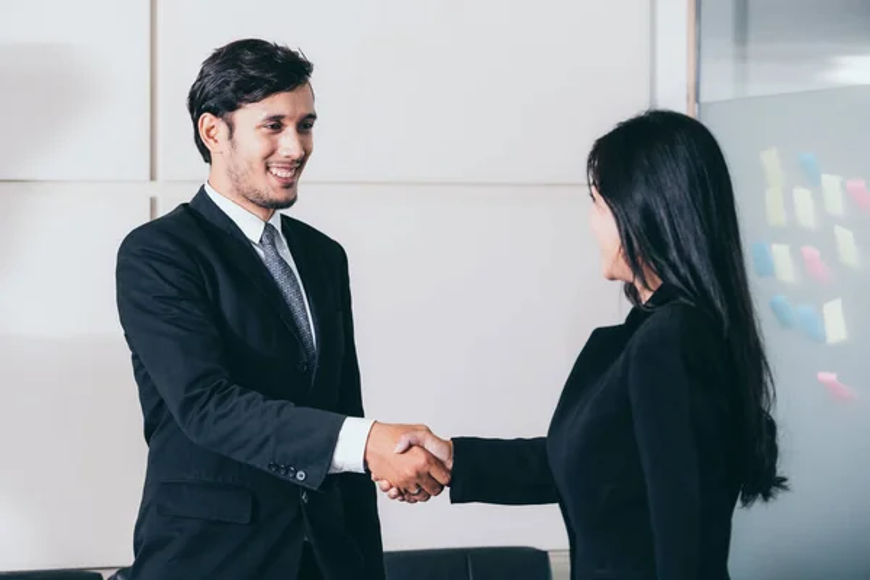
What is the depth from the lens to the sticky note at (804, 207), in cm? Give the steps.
Edges: (801, 187), (807, 228)
Physical size across the line of sight ≈ 10.9 cm
Size in the image = sqrt((807 - 801)^2 + (228 - 187)^2) = 41 px
Focal length ≈ 1220 px
Depth = focal length * physical size / size in the image = 1220 * 10.9 / 41 = 324.3 cm
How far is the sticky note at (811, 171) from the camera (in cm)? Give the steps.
Edges: (804, 153), (817, 185)
Physical size across the line of sight ≈ 9.2 cm
Size in the image = sqrt((817 - 804)^2 + (185 - 153)^2) = 35 px
Depth = focal length * physical size / size in the image = 1220 * 9.2 / 35 = 320.7 cm
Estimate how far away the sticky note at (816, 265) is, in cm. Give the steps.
Edges: (805, 245), (822, 281)
Physical size across the line of sight ≈ 10.6 cm
Size in the image = sqrt((822 - 805)^2 + (281 - 245)^2) = 40 px
Depth = focal length * physical size / size in the image = 1220 * 10.6 / 40 = 323.3 cm
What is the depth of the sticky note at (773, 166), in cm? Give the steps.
Edges: (767, 148), (777, 186)
Physical size across the line of sight ≈ 10.2 cm
Size in the image = sqrt((777 - 767)^2 + (186 - 148)^2) = 39 px
Depth = focal length * physical size / size in the image = 1220 * 10.2 / 39 = 319.1 cm
